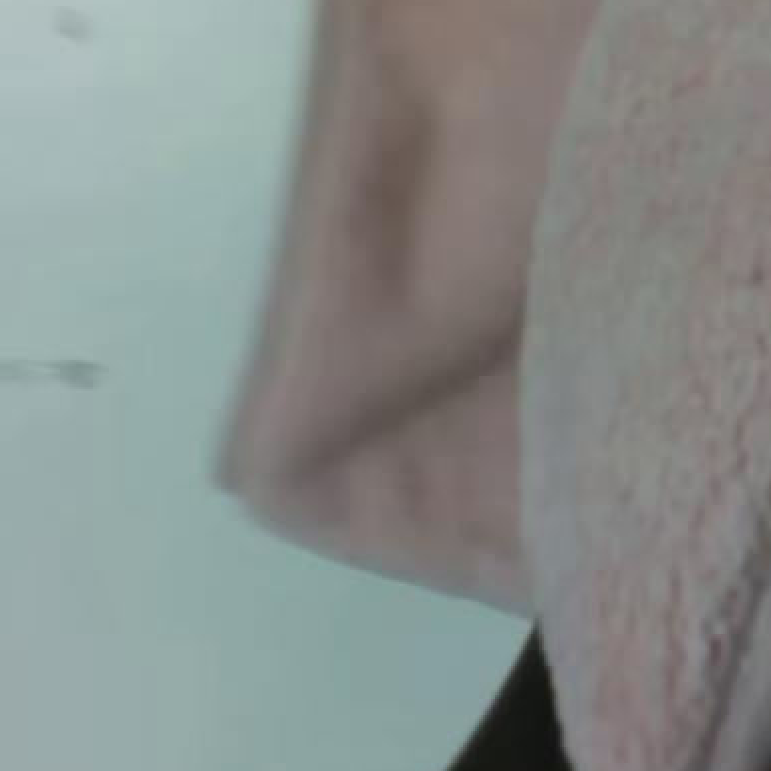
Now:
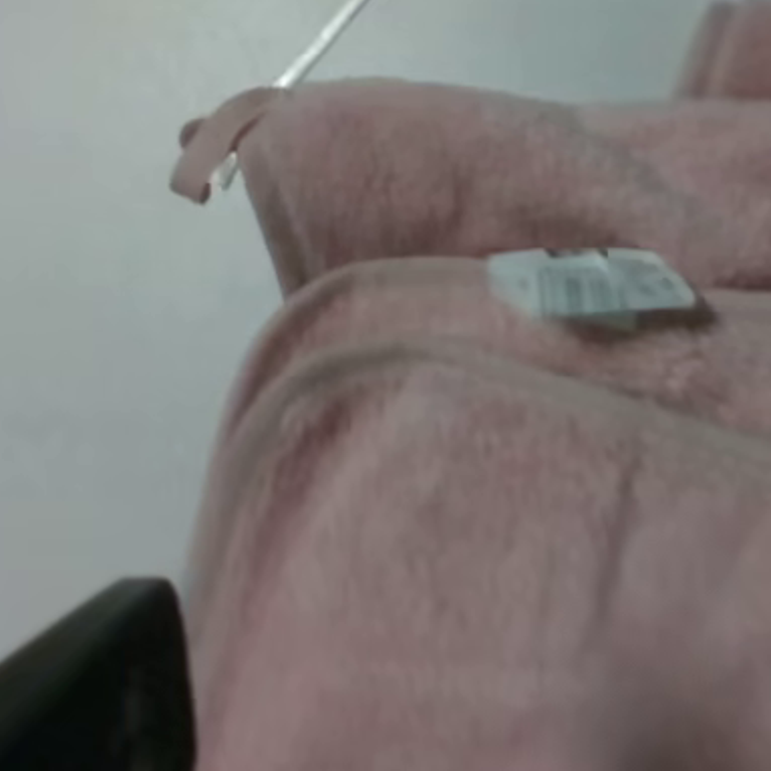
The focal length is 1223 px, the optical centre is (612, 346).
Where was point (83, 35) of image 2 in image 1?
out of view
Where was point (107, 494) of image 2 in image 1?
out of view
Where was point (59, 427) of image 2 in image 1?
out of view
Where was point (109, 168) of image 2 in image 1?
out of view
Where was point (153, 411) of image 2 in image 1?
out of view
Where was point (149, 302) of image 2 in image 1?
out of view
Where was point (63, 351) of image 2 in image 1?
out of view
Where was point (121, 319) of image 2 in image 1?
out of view
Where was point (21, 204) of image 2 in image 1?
out of view
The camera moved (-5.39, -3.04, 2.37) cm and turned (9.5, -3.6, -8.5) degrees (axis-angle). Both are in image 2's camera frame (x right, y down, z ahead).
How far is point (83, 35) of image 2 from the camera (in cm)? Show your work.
In image 1: out of view, so can't triangulate
Depth by eye ~ 26.0 cm
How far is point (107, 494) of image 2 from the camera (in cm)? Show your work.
In image 1: out of view, so can't triangulate
Depth by eye ~ 26.1 cm
